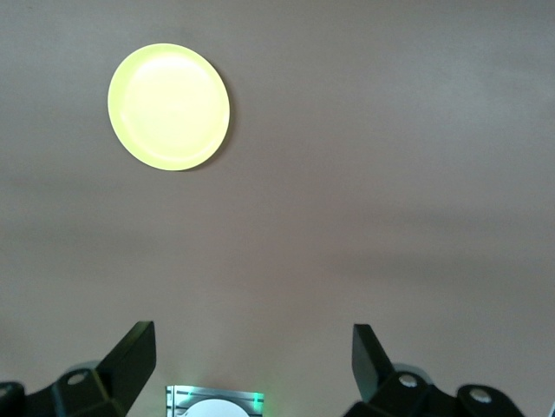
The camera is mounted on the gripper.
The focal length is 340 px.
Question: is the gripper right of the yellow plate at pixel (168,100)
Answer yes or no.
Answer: Yes

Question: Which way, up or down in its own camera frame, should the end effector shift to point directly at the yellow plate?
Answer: up

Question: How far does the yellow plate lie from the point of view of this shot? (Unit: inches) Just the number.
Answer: 20.2

